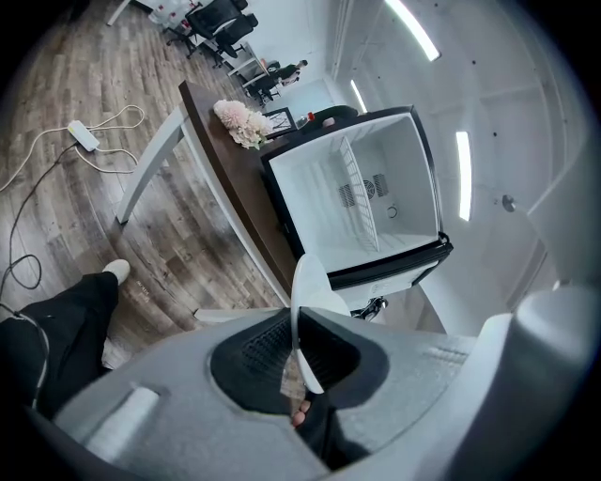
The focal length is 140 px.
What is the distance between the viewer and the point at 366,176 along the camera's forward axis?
50.7cm

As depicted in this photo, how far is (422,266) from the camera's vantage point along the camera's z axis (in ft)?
1.122

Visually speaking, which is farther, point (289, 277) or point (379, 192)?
point (379, 192)

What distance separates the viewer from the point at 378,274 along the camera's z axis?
372 mm

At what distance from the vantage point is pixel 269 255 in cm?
33.4

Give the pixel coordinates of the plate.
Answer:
[313,283]

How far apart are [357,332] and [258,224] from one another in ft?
0.971

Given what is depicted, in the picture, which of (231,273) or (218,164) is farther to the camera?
(231,273)

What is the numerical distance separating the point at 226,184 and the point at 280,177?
0.169m

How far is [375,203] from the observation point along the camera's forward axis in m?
0.535

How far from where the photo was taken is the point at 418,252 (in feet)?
1.171

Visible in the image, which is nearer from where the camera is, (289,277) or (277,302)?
(289,277)

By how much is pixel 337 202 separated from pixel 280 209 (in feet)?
0.902

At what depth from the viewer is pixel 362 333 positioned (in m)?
0.062

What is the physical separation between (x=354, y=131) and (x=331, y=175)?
223 millimetres

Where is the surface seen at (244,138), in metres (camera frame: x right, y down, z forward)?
(-0.136, -0.256, 0.303)

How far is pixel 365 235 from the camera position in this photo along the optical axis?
54.3 cm

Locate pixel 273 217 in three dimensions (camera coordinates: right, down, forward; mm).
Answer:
(-72, -64, 407)
